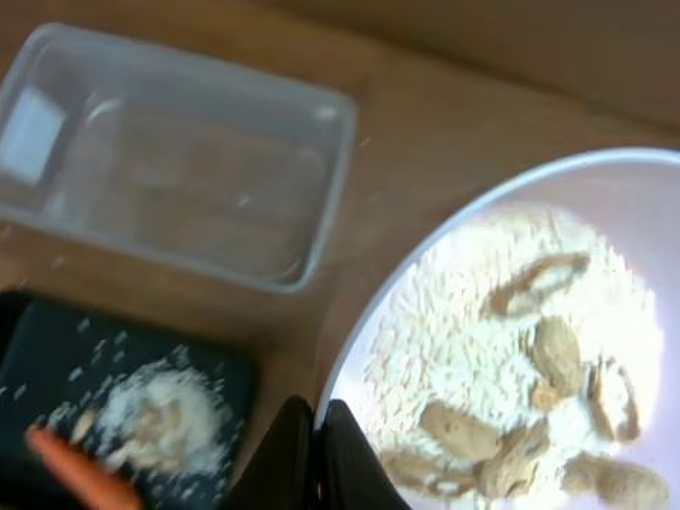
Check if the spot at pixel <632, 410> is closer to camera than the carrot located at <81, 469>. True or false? True.
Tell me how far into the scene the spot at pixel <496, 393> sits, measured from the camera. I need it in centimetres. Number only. 14.1
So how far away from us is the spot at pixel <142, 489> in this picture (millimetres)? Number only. 427
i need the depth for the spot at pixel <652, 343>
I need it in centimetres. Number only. 13.8
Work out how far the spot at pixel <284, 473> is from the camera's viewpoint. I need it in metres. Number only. 0.062
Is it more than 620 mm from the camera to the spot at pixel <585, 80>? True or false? False.
